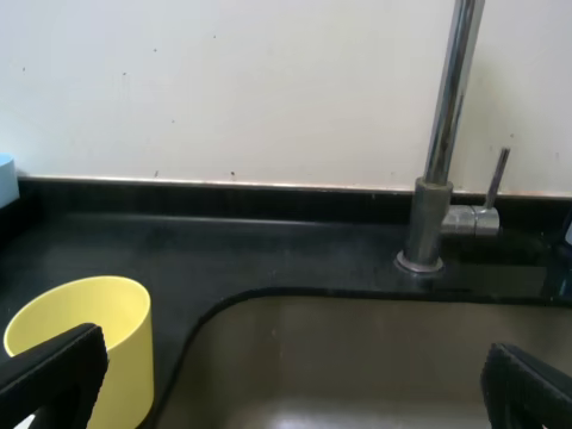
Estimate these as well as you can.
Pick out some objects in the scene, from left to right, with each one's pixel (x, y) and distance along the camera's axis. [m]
1. yellow cup: [120, 306]; 0.267 m
2. metal faucet: [431, 215]; 0.394 m

